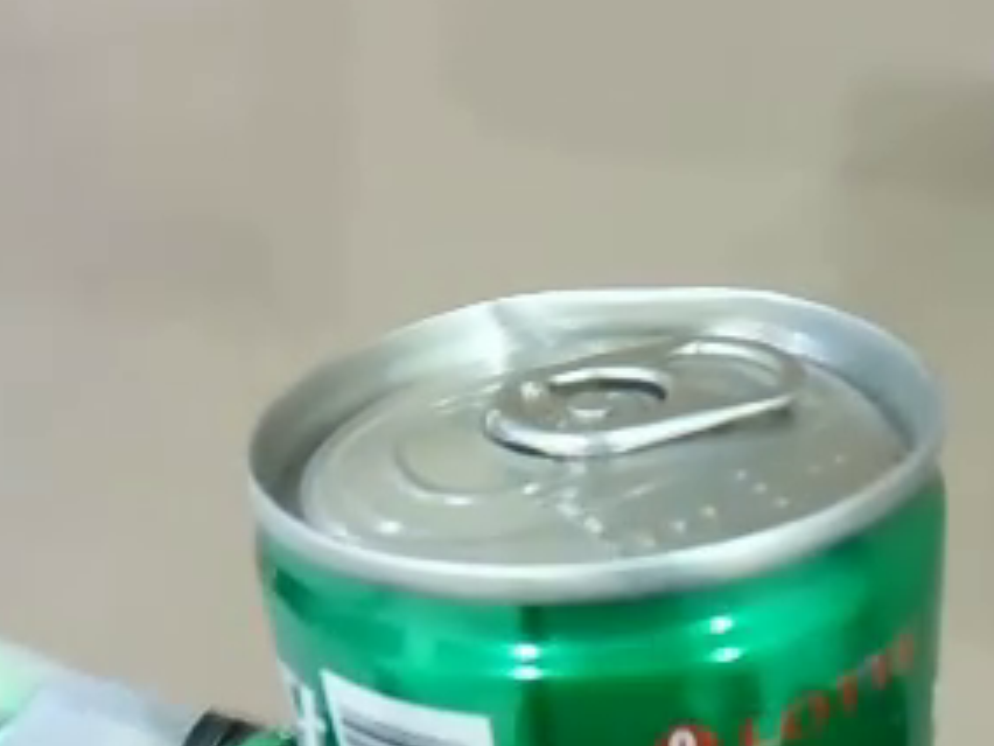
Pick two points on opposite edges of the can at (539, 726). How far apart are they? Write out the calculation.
Real span ≈ 4.6 cm
Edges: (299, 726), (929, 726)
Apparent span = 929 - 299 = 630 px
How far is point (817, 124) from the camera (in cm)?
30.7
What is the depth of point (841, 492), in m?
0.083
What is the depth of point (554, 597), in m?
0.074
